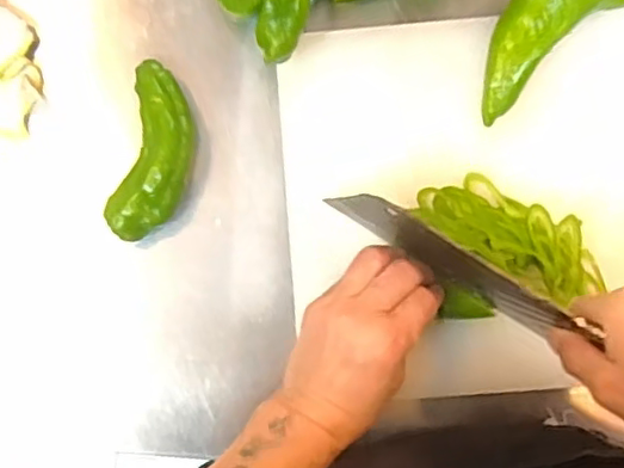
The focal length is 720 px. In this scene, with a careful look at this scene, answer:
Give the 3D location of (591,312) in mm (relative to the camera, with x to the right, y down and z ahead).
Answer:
(155, 44, 417)

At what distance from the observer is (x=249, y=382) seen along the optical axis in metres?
0.523

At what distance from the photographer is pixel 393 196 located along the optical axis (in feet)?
1.753

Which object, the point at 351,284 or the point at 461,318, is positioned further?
the point at 461,318

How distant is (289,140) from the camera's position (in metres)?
0.529

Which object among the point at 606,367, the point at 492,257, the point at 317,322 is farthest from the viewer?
the point at 492,257

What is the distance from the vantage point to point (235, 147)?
535 mm

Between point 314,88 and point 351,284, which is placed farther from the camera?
point 314,88

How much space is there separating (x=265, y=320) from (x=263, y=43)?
194 millimetres

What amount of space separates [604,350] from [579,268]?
102mm

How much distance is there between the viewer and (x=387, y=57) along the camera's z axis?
20.76 inches

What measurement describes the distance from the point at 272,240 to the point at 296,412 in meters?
0.140

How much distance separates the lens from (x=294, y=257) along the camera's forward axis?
0.526 m

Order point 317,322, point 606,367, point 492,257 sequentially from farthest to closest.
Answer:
1. point 492,257
2. point 317,322
3. point 606,367

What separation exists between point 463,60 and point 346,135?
96mm

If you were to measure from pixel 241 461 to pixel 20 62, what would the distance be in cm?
33.2

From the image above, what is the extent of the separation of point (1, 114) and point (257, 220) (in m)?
0.205

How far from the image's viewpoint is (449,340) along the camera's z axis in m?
0.519

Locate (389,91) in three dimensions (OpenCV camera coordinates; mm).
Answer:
(54, -101, 529)

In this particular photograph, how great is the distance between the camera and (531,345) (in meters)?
0.513

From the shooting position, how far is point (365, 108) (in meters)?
0.530

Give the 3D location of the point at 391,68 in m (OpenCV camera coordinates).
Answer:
(0.055, -0.117, 0.527)

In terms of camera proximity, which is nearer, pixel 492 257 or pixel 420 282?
pixel 420 282
